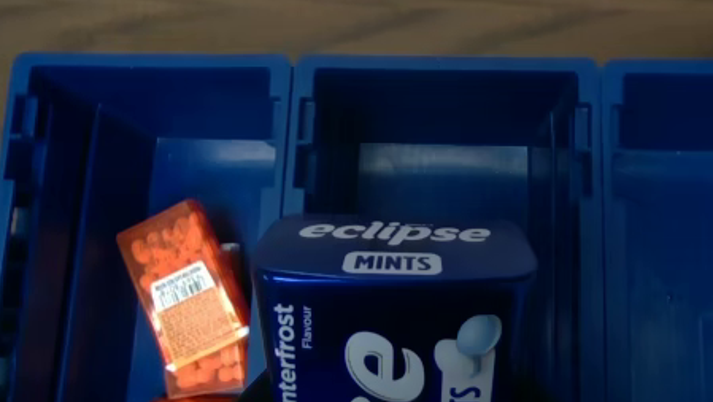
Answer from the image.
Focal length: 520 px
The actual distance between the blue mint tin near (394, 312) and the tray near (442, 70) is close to 12.3 centimeters.
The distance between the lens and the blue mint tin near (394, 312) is 6.3 centimeters.
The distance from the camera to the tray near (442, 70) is 16.9 centimeters.
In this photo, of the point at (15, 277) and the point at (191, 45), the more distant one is the point at (191, 45).
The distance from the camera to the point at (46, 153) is 19.3 centimeters.
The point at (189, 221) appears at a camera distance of 22.7 centimeters.
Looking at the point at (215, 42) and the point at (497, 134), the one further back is the point at (215, 42).
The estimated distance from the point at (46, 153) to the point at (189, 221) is 5.7 centimeters.
